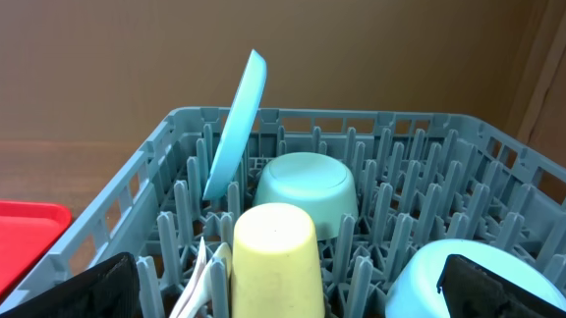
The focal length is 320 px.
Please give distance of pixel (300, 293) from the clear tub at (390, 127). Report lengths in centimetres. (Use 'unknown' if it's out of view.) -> unknown
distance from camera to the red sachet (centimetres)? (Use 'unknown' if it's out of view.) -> unknown
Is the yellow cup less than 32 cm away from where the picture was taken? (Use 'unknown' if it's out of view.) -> Yes
